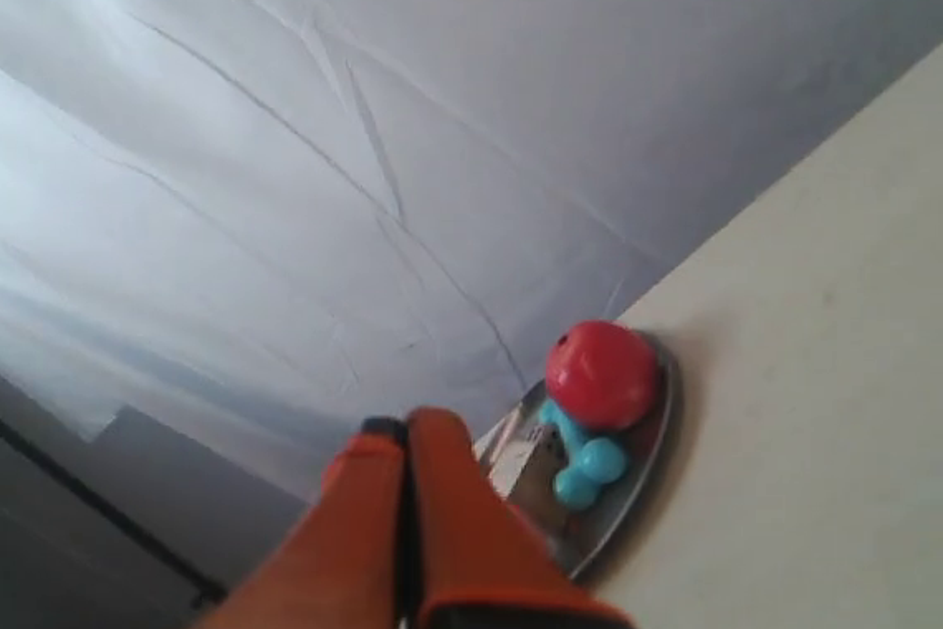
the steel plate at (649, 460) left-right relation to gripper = Right
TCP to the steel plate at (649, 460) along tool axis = 34.5 cm
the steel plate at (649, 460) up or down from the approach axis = Down
